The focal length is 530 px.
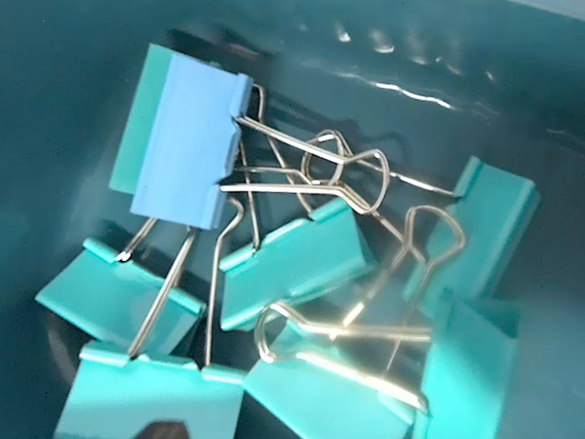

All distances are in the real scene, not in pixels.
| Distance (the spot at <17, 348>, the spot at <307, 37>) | 144 mm |
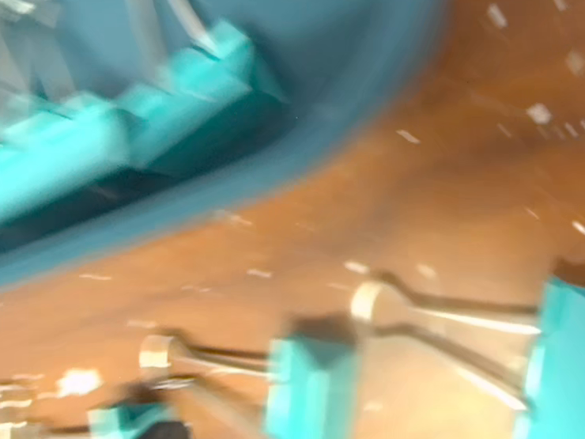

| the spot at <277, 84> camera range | 178 mm |
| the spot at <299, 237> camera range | 188 mm |
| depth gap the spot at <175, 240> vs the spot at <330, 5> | 49 mm |
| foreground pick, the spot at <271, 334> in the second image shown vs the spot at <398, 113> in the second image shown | The spot at <398, 113> in the second image shown |
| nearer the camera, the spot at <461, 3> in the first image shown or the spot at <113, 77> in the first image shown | The spot at <461, 3> in the first image shown |
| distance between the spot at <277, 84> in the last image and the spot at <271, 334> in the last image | 83 mm |
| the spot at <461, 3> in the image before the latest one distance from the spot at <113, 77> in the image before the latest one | 140 mm |
